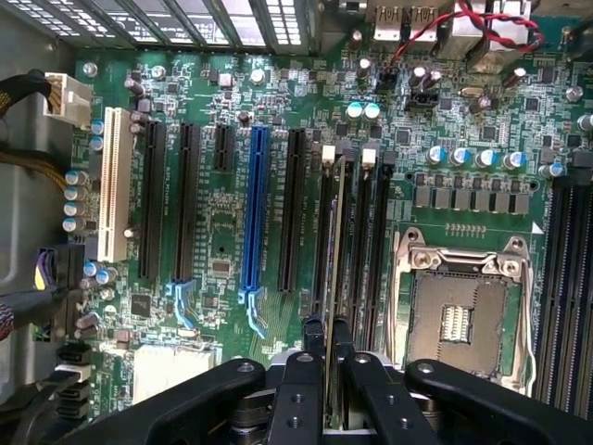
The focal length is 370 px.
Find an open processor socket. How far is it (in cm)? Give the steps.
Location: (460, 314)
Edges: (389, 304), (529, 315)
Size in pixels = √((529 - 389)² + (315 - 304)²) = 140 px
True size ≈ 7.5 cm
Depth = focal length · true size / size in pixels = 370 · 7.5 / 140 = 19.8 cm
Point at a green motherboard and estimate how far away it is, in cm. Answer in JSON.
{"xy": [222, 232], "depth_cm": 21.2}
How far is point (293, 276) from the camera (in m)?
0.204
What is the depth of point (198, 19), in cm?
17.6
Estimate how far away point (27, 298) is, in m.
0.155
